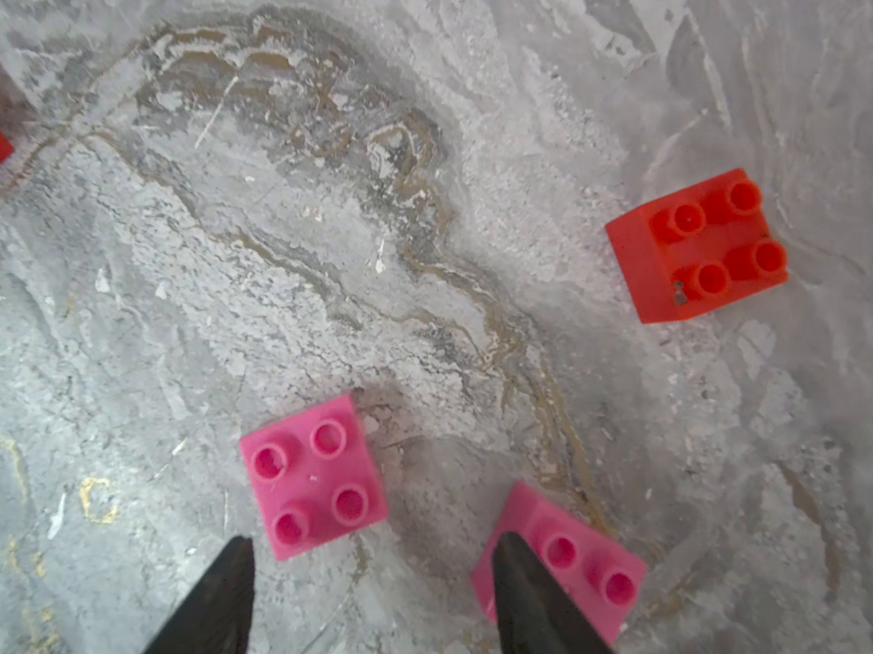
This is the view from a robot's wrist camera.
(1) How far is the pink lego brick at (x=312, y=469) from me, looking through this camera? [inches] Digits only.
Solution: 4.7
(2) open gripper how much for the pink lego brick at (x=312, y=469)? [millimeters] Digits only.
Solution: 32
